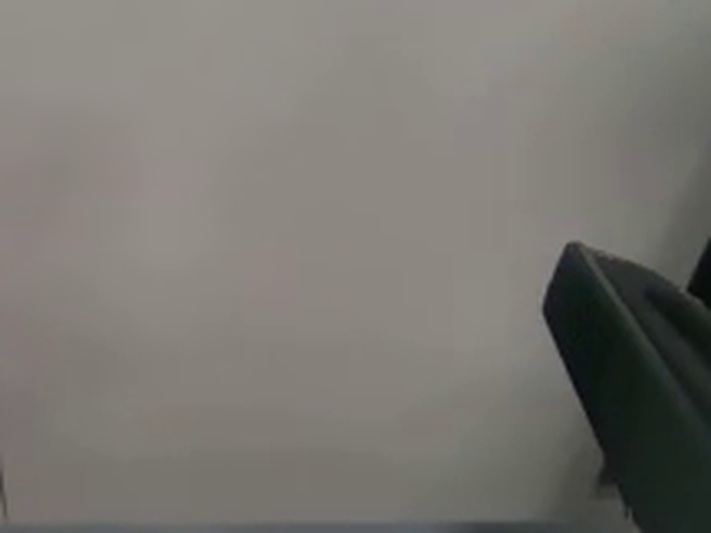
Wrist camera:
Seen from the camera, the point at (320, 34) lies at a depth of 500 millimetres.
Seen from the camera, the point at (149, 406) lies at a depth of 641 millimetres.
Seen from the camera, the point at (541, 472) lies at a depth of 760 millimetres.
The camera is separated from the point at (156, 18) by 474 millimetres.
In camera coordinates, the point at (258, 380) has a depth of 644 millimetres.
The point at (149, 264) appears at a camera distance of 567 millimetres.
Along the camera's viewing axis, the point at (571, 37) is 534 millimetres out.
